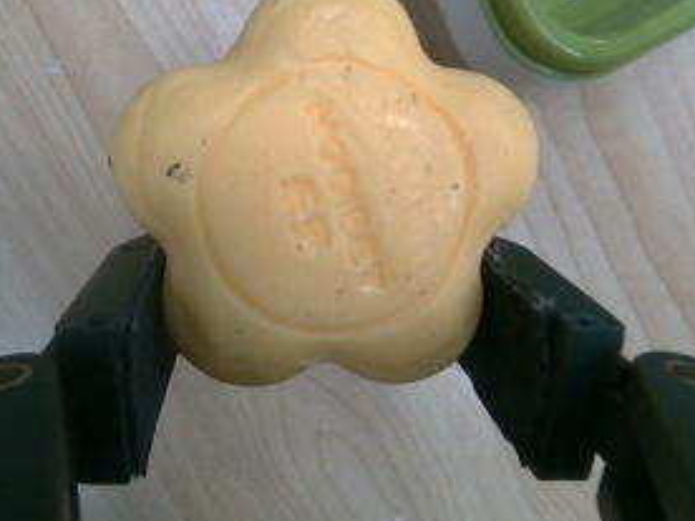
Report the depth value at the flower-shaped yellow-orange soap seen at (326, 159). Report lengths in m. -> 0.063 metres, roughly.
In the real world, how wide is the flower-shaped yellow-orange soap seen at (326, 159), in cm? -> Maybe 5.2 centimetres.
